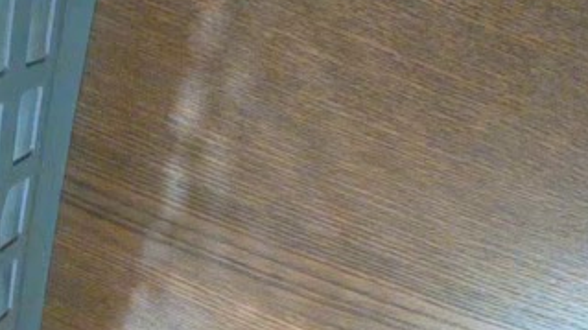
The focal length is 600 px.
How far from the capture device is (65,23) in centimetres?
23.8

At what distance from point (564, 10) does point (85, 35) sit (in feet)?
0.624

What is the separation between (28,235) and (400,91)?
15.8 centimetres

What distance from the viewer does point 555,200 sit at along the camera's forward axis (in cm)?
22.5

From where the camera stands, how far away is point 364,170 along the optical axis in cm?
24.5

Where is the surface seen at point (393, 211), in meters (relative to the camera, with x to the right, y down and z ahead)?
(0.042, 0.019, 0.246)

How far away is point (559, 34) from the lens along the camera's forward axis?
20.7 centimetres

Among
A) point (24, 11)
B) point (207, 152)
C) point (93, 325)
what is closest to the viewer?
point (24, 11)

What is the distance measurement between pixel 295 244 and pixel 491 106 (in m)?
0.103

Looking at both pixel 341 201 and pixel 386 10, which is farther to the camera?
pixel 341 201

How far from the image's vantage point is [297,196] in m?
0.257

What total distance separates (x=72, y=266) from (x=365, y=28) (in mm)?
183

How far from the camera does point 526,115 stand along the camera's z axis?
21.9cm

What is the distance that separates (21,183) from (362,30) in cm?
13.7

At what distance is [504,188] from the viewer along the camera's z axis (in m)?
0.230

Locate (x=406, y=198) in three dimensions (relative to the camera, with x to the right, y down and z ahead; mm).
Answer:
(47, 14, 243)

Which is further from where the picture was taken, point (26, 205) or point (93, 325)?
point (93, 325)

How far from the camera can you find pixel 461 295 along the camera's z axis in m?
0.249

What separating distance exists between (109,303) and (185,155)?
3.59 inches

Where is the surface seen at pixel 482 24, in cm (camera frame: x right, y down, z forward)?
(6.9, -5.2, 21.4)

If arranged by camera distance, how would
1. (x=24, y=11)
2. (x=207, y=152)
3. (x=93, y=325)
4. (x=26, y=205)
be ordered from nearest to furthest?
(x=24, y=11), (x=26, y=205), (x=207, y=152), (x=93, y=325)

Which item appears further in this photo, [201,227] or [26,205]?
[201,227]

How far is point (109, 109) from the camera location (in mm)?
270
